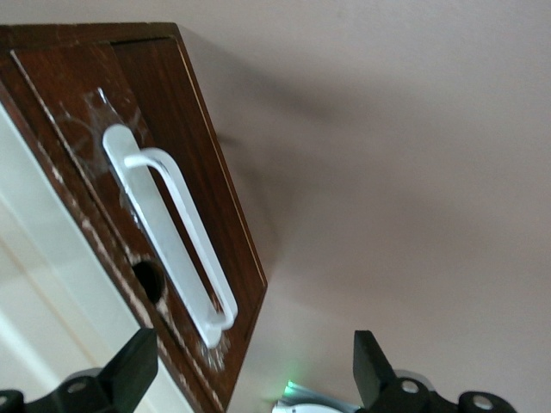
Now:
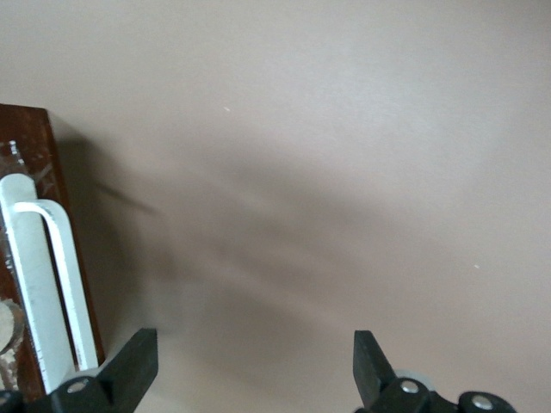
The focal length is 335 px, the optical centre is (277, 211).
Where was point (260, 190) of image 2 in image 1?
[459, 89]
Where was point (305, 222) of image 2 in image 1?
[520, 121]
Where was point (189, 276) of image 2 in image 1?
[362, 200]
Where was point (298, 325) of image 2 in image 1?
[493, 240]
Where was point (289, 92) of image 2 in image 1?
out of view
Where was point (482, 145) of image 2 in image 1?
out of view
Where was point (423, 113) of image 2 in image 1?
out of view
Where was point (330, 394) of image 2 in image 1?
[523, 306]
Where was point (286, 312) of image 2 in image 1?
[479, 228]
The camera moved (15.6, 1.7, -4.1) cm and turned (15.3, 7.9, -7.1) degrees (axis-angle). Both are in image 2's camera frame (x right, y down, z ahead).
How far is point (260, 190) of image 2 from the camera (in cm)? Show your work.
In image 1: (459, 89)
Lens distortion: small
With the camera's turn undone = (459, 89) rotated by (-15.3, -7.9, 7.1) degrees = (403, 205)
Disparity in x = 403 - 260 = 143 px
Pixels from centre = 403 - 277 = 126 px
Depth = (focal length * move right - pixels from centre * move ahead) / disparity = (335 * 15.6 - 126 * (-4.1)) / 143 = (5226 - (-516.6)) / 143 = 5742.6 / 143 = 40.2 cm
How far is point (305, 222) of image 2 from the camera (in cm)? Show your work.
In image 1: (520, 121)
Lens distortion: small
With the camera's turn undone = (520, 121) rotated by (-15.3, -7.9, 7.1) degrees = (454, 241)
Disparity in x = 454 - 305 = 149 px
Pixels from centre = 454 - 277 = 177 px
Depth = (focal length * move right - pixels from centre * move ahead) / disparity = (335 * 15.6 - 177 * (-4.1)) / 149 = (5226 - (-725.7)) / 149 = 5951.7 / 149 = 39.9 cm
